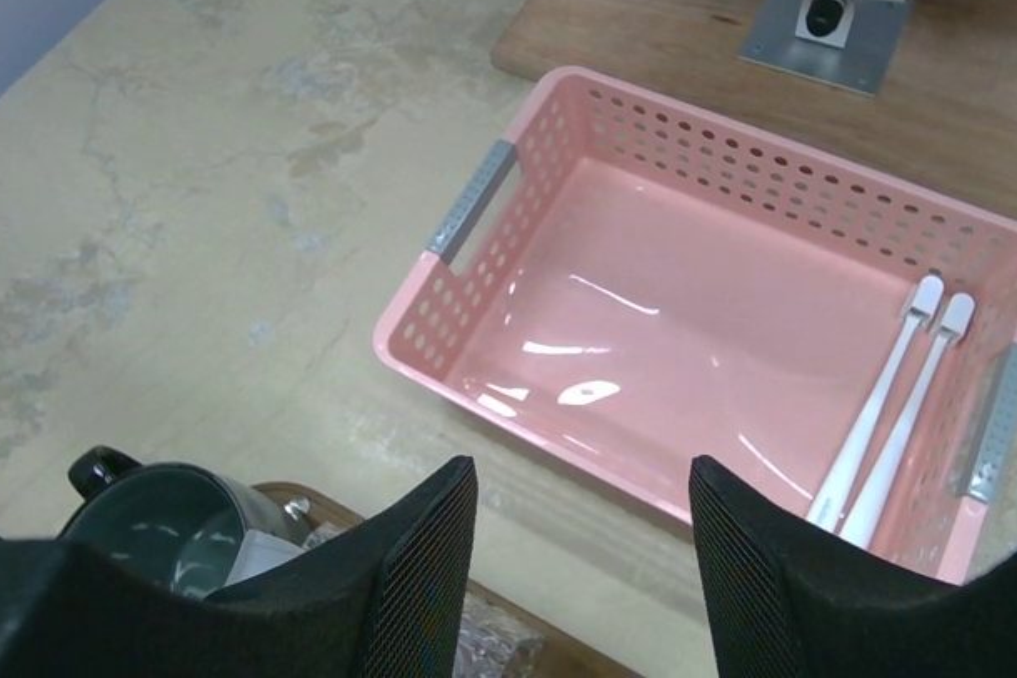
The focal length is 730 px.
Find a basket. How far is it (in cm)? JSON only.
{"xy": [657, 327], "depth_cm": 44.8}
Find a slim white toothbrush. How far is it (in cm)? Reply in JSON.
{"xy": [957, 319], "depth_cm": 41.4}
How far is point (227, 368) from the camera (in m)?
0.465
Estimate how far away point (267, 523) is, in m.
0.329
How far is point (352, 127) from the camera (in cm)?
53.8
